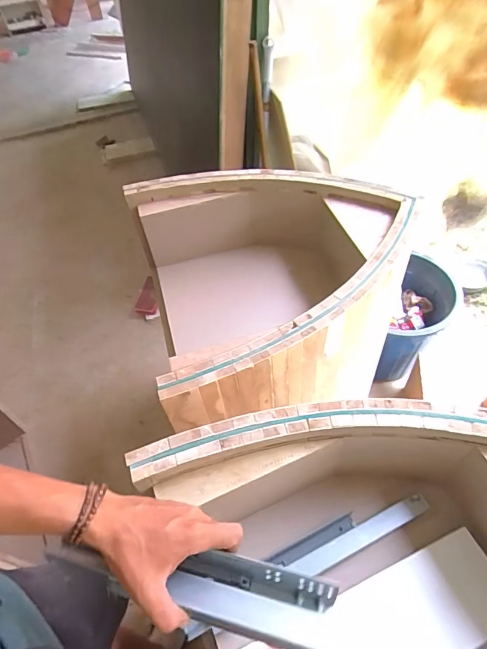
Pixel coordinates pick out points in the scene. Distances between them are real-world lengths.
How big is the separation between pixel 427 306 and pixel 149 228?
3.420 feet

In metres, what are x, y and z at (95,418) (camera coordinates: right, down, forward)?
(-0.646, 0.408, 1.791)

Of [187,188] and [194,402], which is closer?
[194,402]

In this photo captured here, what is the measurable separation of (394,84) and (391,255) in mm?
1294

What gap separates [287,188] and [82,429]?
1.371 m

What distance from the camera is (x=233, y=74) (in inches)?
45.42

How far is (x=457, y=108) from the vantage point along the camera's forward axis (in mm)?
1391

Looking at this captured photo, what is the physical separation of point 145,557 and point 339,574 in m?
0.385

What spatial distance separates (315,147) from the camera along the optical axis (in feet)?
7.620

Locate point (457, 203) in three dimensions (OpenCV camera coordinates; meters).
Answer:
(0.855, -0.482, 1.642)

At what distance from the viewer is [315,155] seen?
235.7 cm

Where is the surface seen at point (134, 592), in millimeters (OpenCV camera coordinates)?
(-95, 234, 359)

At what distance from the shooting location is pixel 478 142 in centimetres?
148.1

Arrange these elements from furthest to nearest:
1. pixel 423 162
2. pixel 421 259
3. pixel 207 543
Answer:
pixel 423 162 → pixel 421 259 → pixel 207 543

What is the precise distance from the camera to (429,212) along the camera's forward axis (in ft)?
5.616

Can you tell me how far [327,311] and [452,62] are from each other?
121.3 centimetres

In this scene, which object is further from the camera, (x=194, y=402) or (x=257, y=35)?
(x=257, y=35)

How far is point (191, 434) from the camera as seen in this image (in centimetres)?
56.5

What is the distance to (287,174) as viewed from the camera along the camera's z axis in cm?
95.3

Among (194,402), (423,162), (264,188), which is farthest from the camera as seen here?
(423,162)

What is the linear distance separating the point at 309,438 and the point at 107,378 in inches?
60.30

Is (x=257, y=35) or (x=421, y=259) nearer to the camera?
(x=257, y=35)

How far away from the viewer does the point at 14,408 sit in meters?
1.952
